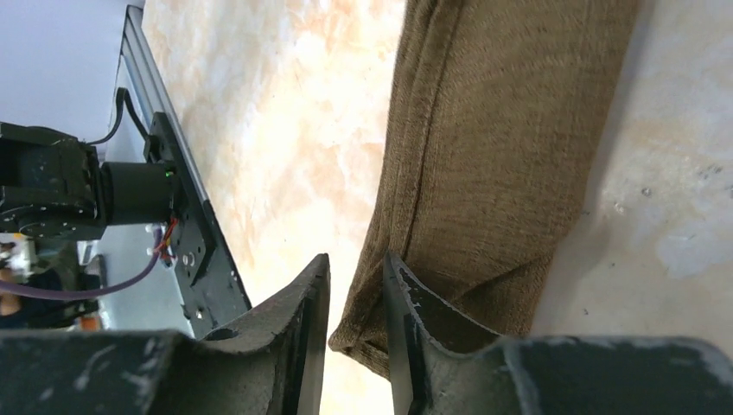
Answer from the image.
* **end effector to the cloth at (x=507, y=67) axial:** 45 millimeters.
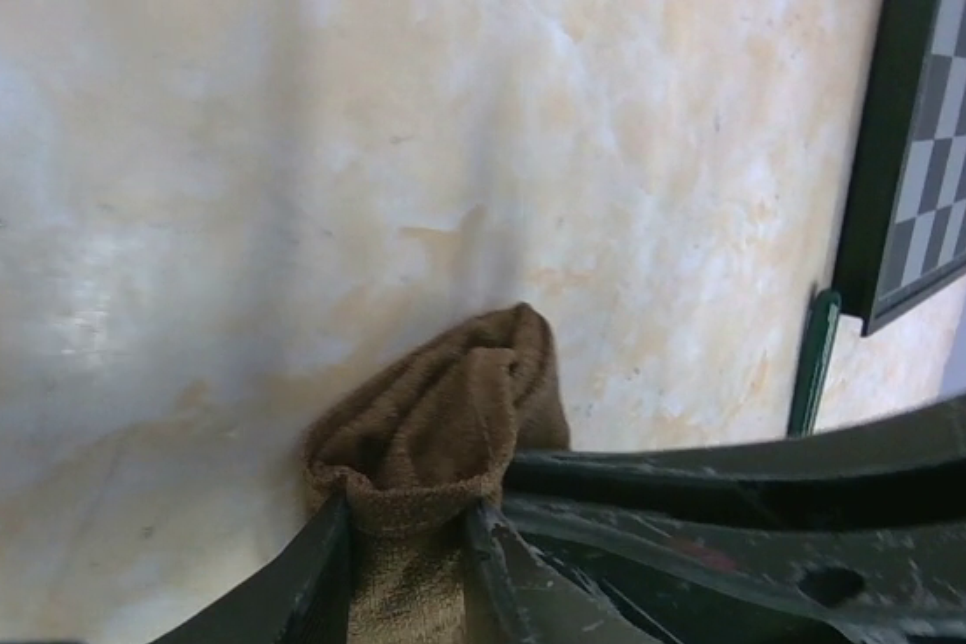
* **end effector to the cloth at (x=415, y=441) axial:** 15 millimeters.
